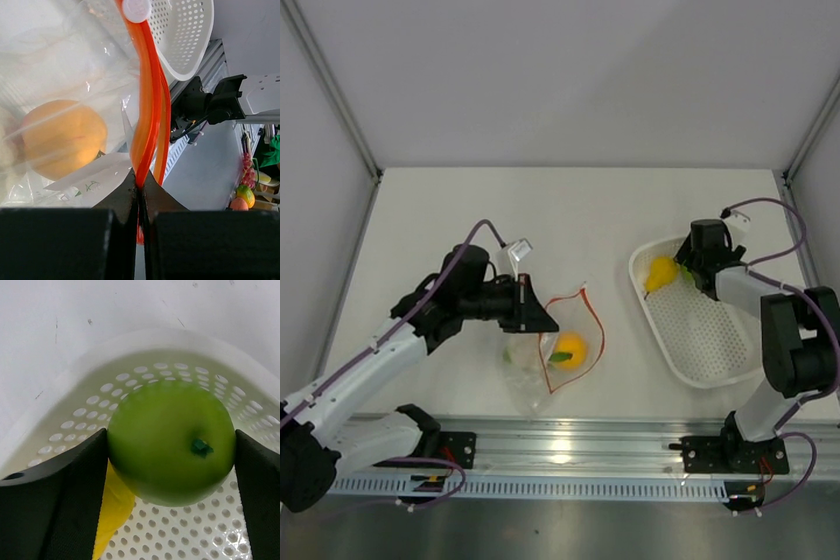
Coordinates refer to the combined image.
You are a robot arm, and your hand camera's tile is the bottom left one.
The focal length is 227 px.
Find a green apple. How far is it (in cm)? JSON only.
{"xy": [158, 426], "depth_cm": 11.1}
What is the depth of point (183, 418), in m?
0.111
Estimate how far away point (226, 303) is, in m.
0.214
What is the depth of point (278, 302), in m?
0.207
